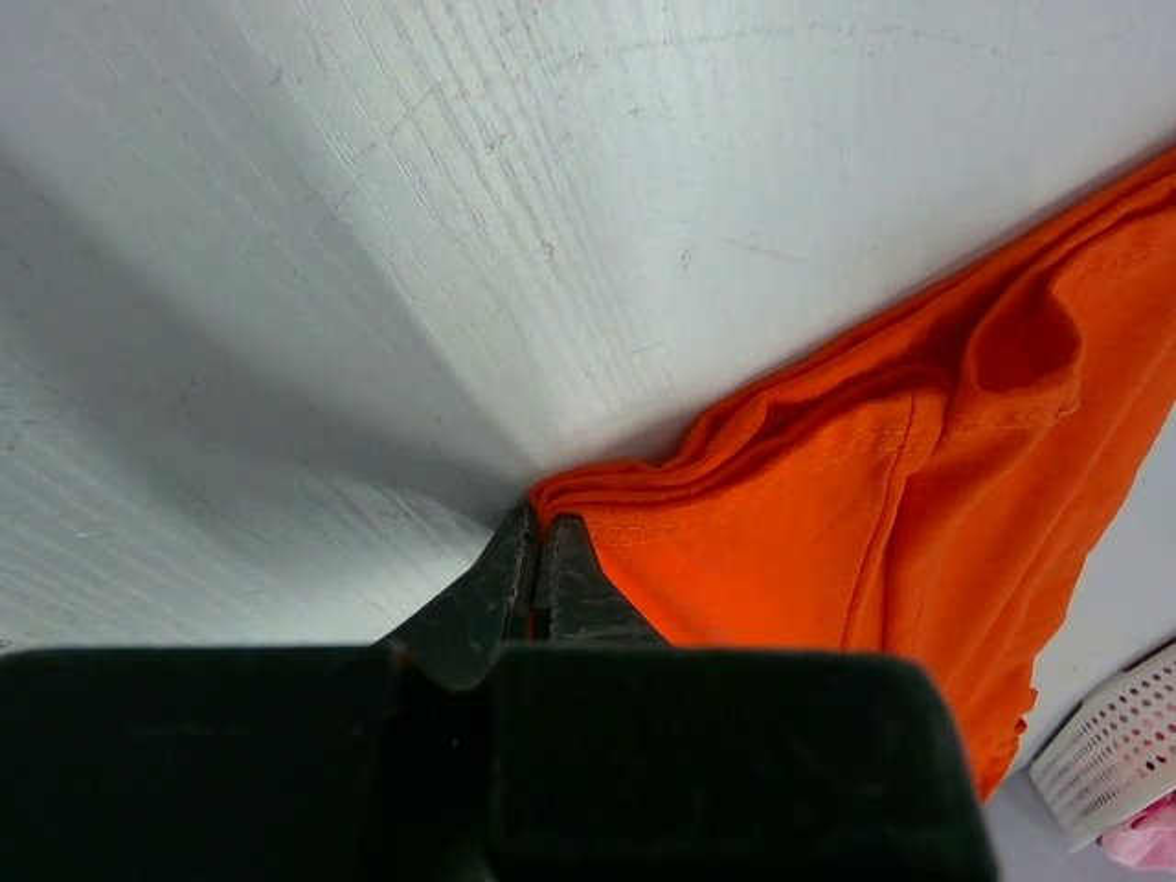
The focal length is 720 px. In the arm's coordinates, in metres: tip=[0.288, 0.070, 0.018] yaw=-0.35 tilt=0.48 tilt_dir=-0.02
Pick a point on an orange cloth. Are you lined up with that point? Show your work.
Orange cloth: at (904, 495)
Going straight down, the gripper lands at: (544, 523)
Error right in the picture ≈ 0.102 m
Error up in the picture ≈ -0.029 m (measured parallel to the ground, though from here the point appears above the landing spot)
Picture right, in the arm's axes = (cos(yaw), sin(yaw)) = (cos(-0.35), sin(-0.35)) = (0.939, -0.343)
Picture up, in the arm's axes = (-sin(yaw), cos(yaw)) = (0.343, 0.939)
Move = error right * picture right + error up * picture up = 0.102 * (0.939, -0.343) + (-0.029) * (0.343, 0.939) = (0.086, -0.062) m
Target = tip + move = (0.288, 0.070) + (0.086, -0.062) = (0.374, 0.008) m
Length of the move = sqrt(0.086^2 + (-0.062)^2) = 0.106 m
Lined up (within 0.02 m)? 0.106 >= 0.02, so no
